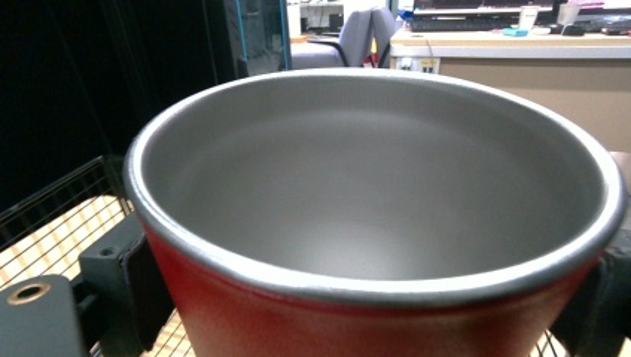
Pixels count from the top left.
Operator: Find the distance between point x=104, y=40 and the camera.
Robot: ~1.20 meters.
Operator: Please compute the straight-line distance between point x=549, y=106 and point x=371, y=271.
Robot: ~1.48 meters.
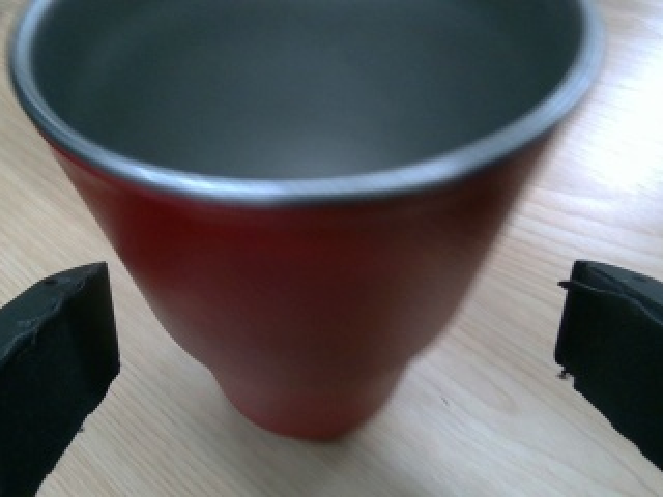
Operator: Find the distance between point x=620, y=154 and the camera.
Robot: ~0.25 meters.
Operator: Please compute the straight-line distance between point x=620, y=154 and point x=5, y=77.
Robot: ~0.37 meters.
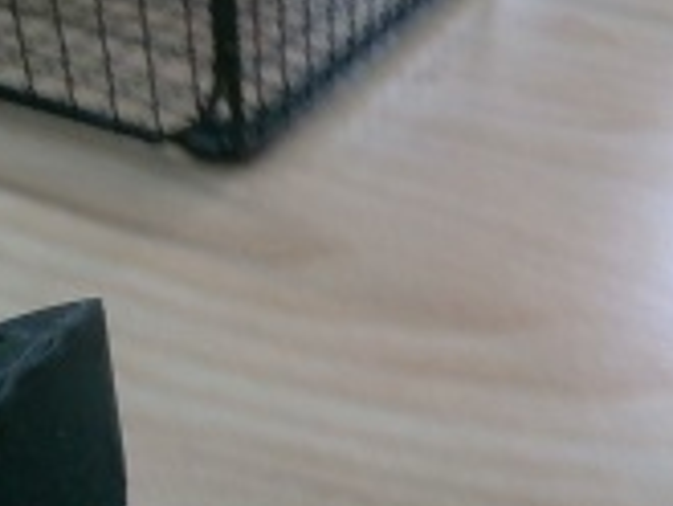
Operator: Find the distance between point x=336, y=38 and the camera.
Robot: ~0.30 meters.
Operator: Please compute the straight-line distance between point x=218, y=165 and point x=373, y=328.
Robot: ~0.07 meters.
